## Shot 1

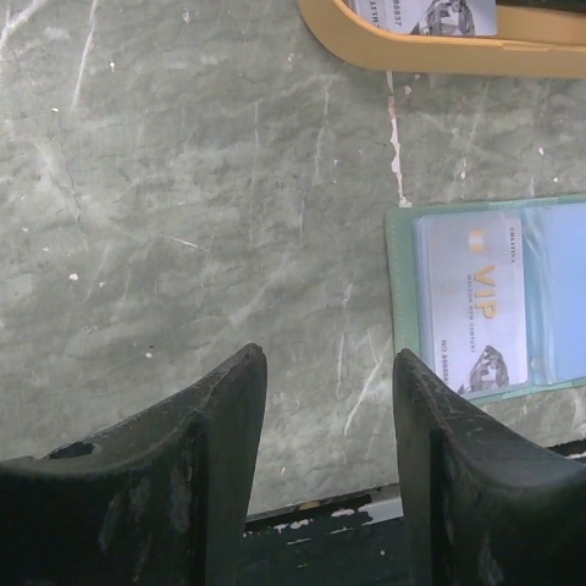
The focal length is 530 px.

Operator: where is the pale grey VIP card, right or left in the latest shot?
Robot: Right
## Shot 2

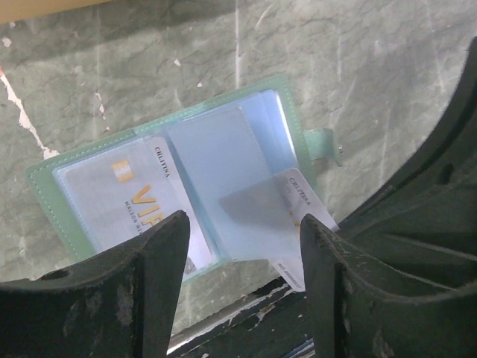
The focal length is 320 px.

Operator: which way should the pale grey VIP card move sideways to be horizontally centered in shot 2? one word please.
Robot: Right
